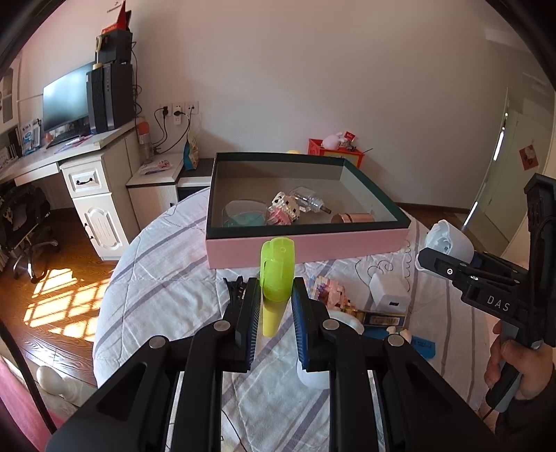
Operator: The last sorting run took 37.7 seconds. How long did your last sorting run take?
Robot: My last sorting run took 37.7 seconds.
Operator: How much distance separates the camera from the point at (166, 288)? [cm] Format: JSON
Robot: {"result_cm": 21.0}
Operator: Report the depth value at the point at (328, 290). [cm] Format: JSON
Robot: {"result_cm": 21.4}
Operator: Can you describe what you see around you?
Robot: I see a room with an open box and a jumble of small objects in front of me, including a rounded yellow-green item and some white, pink and blue ones. On the right, a person's hand holds a black device with a whitish object at its end. Behind, there are pale walls, and a desk with a dark screen stands on the left.
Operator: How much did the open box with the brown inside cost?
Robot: I can't tell what the box cost from this photo.
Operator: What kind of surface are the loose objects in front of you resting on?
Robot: They are resting on a pale surface with grey streaks.
